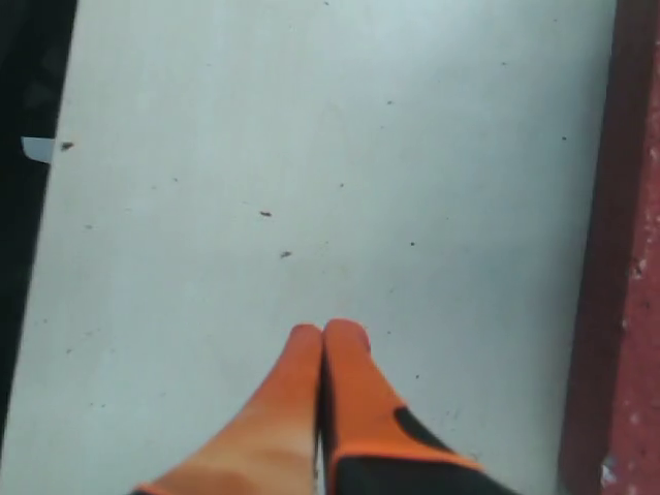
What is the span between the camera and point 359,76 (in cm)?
21.6

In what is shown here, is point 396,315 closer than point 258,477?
No

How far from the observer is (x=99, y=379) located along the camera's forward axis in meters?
0.22

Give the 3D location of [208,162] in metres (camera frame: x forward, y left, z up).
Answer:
(0.224, 0.054, 0.037)

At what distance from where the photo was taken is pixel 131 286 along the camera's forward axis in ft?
0.73

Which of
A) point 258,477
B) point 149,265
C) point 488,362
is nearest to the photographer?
point 258,477

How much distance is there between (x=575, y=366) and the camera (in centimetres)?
18.0

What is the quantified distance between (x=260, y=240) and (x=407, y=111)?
0.08 meters

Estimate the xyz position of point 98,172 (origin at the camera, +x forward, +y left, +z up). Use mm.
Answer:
(232, 105, 34)

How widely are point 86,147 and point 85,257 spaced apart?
51 mm

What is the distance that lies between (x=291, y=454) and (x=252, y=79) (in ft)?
0.62

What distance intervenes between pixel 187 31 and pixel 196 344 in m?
0.14

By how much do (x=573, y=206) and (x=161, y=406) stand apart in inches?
7.15

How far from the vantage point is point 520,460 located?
186mm

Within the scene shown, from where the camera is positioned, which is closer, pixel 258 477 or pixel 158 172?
pixel 258 477

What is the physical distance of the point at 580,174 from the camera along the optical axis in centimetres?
19.2

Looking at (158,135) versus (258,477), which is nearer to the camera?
(258,477)

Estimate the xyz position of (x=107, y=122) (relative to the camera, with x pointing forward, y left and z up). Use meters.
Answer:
(0.234, 0.102, 0.058)

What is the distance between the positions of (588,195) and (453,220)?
49 millimetres

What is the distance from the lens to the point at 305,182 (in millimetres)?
216

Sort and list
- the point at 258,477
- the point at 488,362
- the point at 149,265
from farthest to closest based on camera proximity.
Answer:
the point at 149,265 → the point at 488,362 → the point at 258,477

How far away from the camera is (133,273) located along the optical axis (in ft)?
0.73

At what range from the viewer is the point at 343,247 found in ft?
0.69
